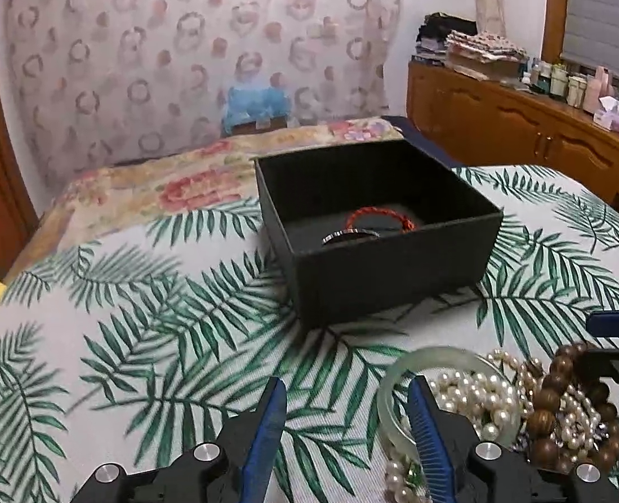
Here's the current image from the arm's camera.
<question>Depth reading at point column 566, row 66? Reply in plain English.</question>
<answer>The camera sees point column 566, row 66 at a depth of 1.30 m.</answer>
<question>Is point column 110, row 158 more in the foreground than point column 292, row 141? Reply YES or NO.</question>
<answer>NO.</answer>
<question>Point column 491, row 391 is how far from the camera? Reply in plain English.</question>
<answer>The camera sees point column 491, row 391 at a depth of 0.13 m.</answer>
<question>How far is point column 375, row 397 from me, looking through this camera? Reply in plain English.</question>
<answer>The z-distance from the camera to point column 375, row 397 is 0.16 m.</answer>
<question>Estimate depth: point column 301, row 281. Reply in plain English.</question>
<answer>From the lens, point column 301, row 281 is about 0.17 m away.</answer>
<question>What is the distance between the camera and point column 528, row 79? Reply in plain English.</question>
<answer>The picture puts point column 528, row 79 at a depth of 1.35 m.</answer>
